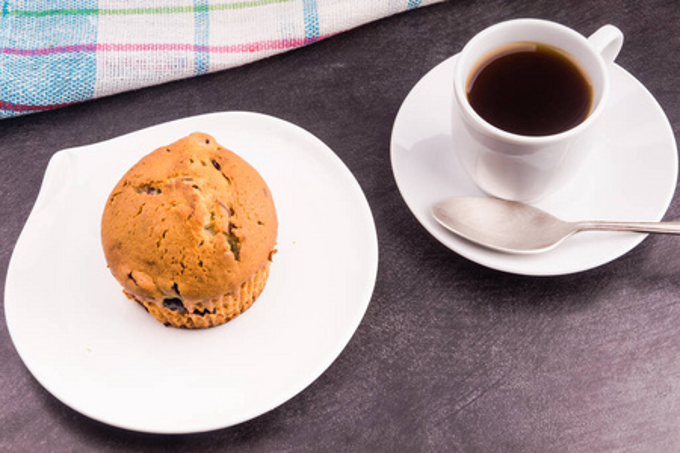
<question>Estimate how far from the lens the muffin is. In centimetres, please. Roughly is fine.</question>
<answer>44 cm.</answer>
<question>Where along the depth axis is the white coffee cup, counting from the camera, in centimetres? Roughly is fine.</question>
<answer>45 cm.</answer>
<question>What's the distance to the black coffee from the camera position, in centimetres? Roughly is fine.</question>
<answer>48 cm.</answer>
<question>Let me know the depth of the surface at (x=668, y=86). In centimetres, please. Roughly is fine.</question>
<answer>54 cm.</answer>
<question>What's the length of the vector from the black coffee at (x=531, y=89) to the surface at (x=62, y=124), in centimetres? Roughly is fine.</question>
<answer>22 cm.</answer>
<question>How far would I have to move to get from the white coffee cup at (x=520, y=151) to the surface at (x=322, y=175) in a straight line, in centimetres? Roughly is fine.</question>
<answer>9 cm.</answer>
<question>Along the viewing direction, how far away is the surface at (x=62, y=124), in centimetres? Roughly is fine.</question>
<answer>54 cm.</answer>
